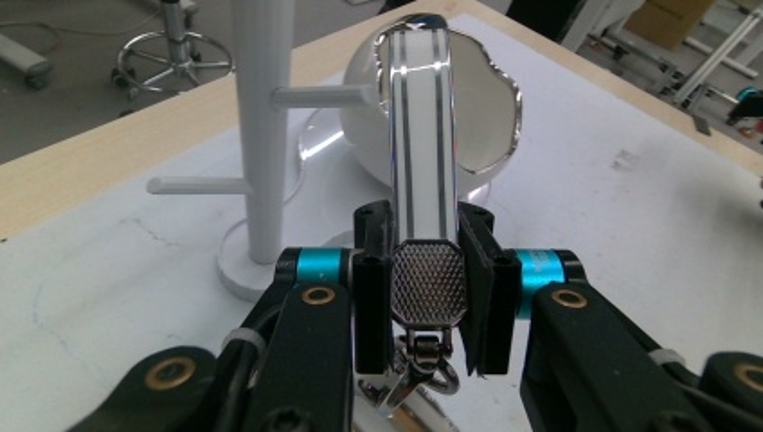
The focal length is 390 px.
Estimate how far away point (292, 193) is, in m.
0.276
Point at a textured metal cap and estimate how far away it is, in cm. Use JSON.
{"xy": [427, 260], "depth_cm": 8.9}
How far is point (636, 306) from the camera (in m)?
0.308
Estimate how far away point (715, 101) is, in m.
2.106
